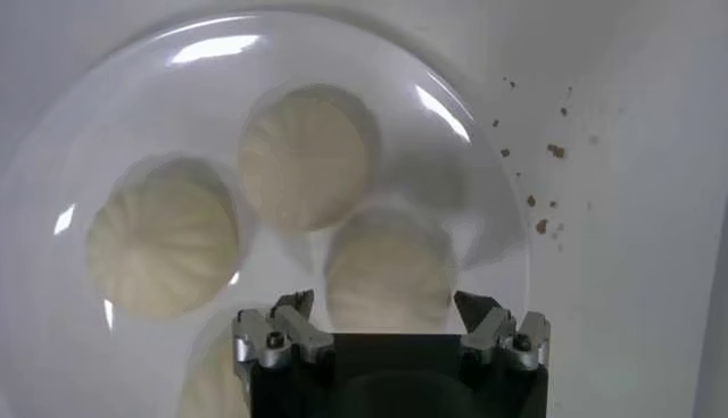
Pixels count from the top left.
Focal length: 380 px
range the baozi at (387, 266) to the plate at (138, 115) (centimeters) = 17.4
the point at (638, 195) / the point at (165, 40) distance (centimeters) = 34.2
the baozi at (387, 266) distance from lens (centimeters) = 23.6
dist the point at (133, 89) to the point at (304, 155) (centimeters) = 10.6
